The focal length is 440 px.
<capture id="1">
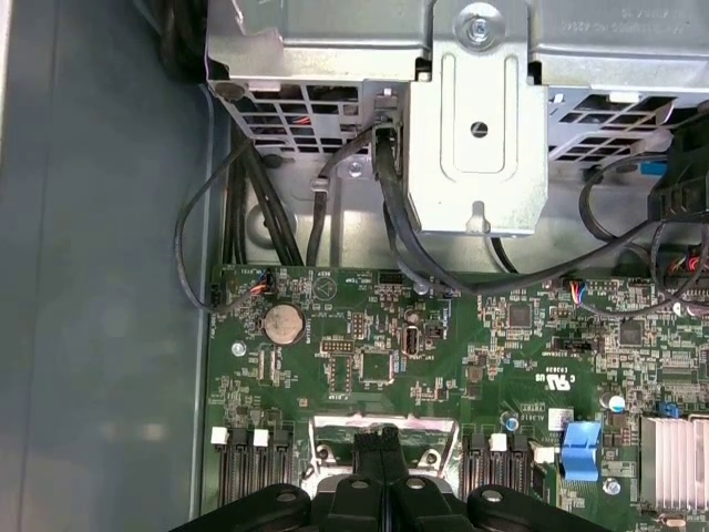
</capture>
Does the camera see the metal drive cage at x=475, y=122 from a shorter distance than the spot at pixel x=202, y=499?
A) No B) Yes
B
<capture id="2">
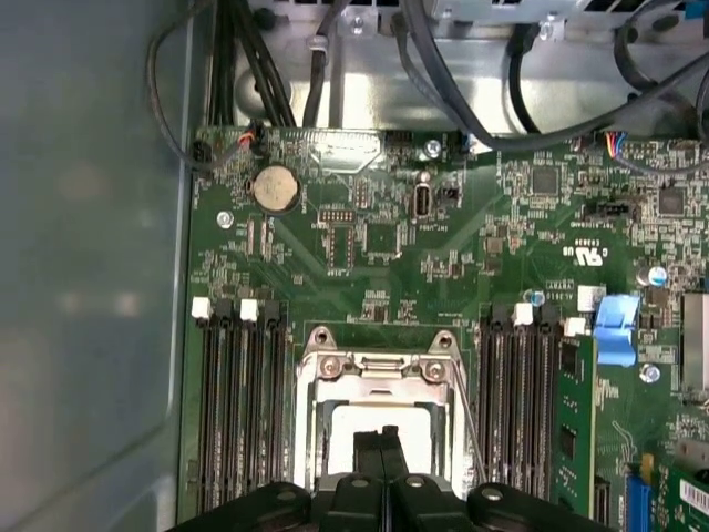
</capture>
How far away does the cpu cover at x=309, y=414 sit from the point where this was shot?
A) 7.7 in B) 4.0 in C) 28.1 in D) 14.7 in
A
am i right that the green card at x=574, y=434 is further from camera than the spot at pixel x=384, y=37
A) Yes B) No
B
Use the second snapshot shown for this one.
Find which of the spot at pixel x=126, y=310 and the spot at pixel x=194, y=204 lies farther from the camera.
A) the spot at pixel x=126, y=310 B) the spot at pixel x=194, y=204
B
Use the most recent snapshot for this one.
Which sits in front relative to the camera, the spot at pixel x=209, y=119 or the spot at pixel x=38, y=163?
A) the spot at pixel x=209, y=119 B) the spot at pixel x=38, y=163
B
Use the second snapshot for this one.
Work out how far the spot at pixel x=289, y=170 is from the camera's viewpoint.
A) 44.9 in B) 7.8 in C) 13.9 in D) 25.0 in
B
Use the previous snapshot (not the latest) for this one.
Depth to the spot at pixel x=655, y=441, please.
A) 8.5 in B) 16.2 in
A
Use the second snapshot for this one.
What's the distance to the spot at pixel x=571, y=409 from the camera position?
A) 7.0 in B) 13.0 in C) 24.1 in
A
